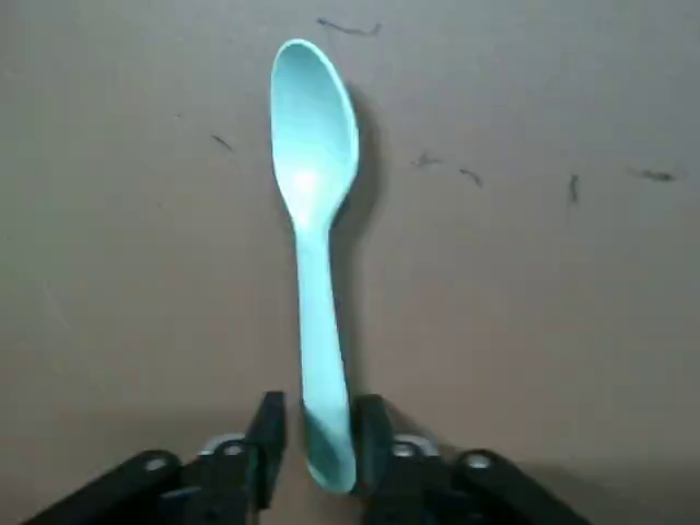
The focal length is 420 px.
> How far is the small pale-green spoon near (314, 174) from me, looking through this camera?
~13.0 cm
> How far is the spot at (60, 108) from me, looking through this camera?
~17.7 cm
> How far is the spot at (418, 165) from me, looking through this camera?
~12.8 cm
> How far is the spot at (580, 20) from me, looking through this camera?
~10.6 cm
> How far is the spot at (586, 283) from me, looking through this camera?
~11.8 cm
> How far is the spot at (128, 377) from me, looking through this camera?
~19.6 cm
